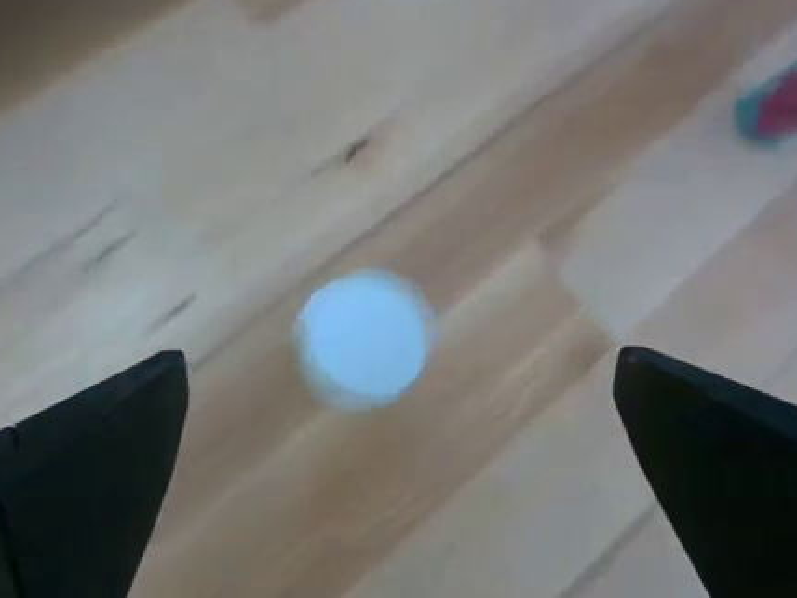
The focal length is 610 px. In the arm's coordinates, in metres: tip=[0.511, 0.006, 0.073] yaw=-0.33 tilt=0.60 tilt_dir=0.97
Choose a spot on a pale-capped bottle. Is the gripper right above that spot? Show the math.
Pale-capped bottle: pixel (364, 339)
Where the gripper would land: (385, 380)
Gap right in the image ~ -0.005 m
Gap up in the image ~ 0.008 m
Image right, in the arm's axes = (cos(yaw), sin(yaw)) = (cos(-0.33), sin(-0.33)) = (0.946, -0.324)
Image up, in the arm's axes = (-sin(yaw), cos(yaw)) = (0.324, 0.946)
Move = gap right * image right + gap up * image up = -0.005 * (0.946, -0.324) + 0.008 * (0.324, 0.946) = (-0.002, 0.009) m
Target = tip + move = (0.511, 0.006) + (-0.002, 0.009) = (0.509, 0.015) m
Length of the move = sqrt((-0.002)**2 + 0.009**2) = 0.009 m
Lined up (within 0.02 m)? 0.009 < 0.02, so yes
